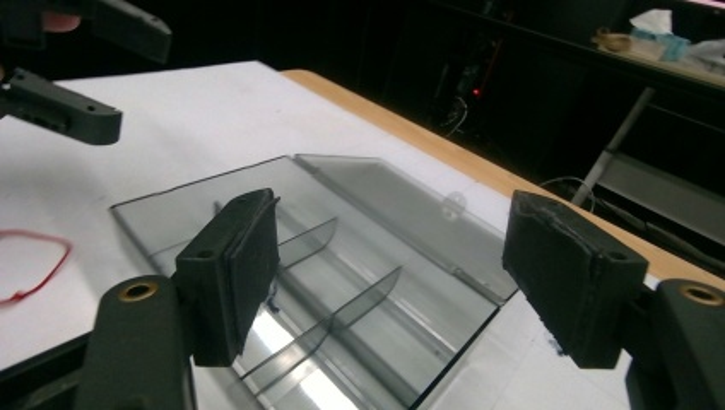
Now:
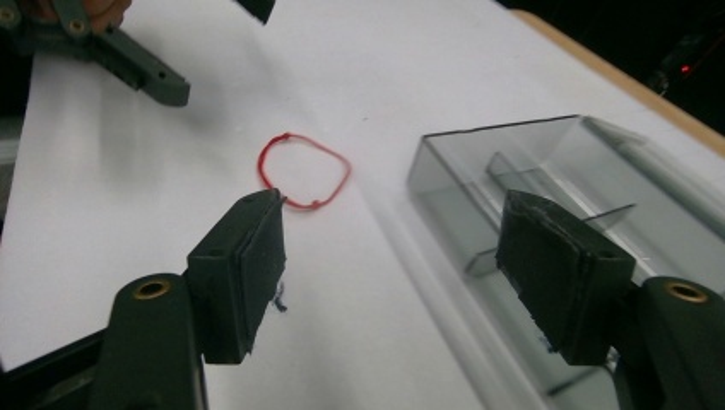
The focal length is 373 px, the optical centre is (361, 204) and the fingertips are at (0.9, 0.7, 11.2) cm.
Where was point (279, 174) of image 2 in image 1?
out of view
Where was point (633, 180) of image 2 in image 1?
[330, 198]
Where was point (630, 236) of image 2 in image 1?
[353, 245]
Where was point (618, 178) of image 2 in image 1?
[318, 200]
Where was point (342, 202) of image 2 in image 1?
[56, 285]
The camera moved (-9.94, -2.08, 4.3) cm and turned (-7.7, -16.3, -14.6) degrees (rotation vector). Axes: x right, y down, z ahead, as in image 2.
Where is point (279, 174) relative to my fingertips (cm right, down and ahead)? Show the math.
In image 1: out of view, so can't triangulate
Depth: about 21.5 cm
Right of the camera = (x - centre x) * depth / focal length = (279 - 361) * 21.5 / 373 = -4.7 cm
Down from the camera = (y - centre y) * depth / focal length = (174 - 204) * 21.5 / 373 = -1.7 cm
From the fingertips = (right, down, depth) - fingertips = (-4.7, -1.7, 21.5) - (0.9, 0.7, 11.2) = (-5.6, -2.4, 10.3) cm
Between the fingers? no
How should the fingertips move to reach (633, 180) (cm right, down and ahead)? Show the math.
In image 1: (330, 198)
Lens distortion: small
Without the rotation = (330, 198) rotated by (7.7, 16.3, 14.6) degrees = (446, 153)
Shift in x = 446 - 633 = -187 px
Pixels from centre = 446 - 361 = 85 px
Depth = (focal length * move right - pixels from centre * move ahead) / shift = (373 * (-9.94) - 85 * 4.3) / (-187) = (-3707.62 - 365.5) / (-187) = -4073.12 / (-187) = 21.8 cm
Right of the camera: about 16.1 cm
Down from the camera: about -1.4 cm
From the fingertips = (right, down, depth) - fingertips = (16.1, -1.4, 21.8) - (0.9, 0.7, 11.2) = (15.2, -2.1, 10.6) cm
Between the fingers? no
